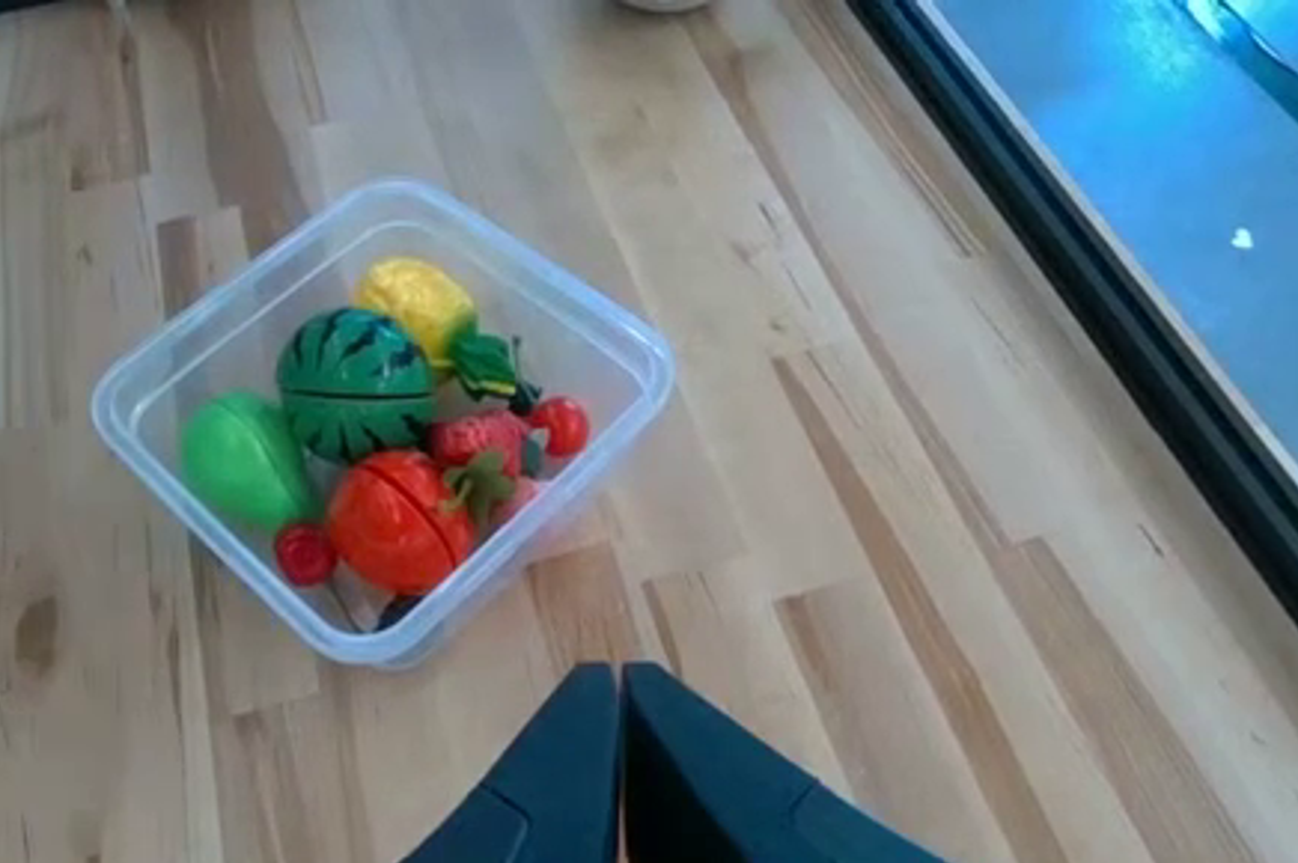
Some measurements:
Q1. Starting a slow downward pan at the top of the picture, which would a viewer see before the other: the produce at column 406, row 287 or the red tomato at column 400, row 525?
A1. the produce

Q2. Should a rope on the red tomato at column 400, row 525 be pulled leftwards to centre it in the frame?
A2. no

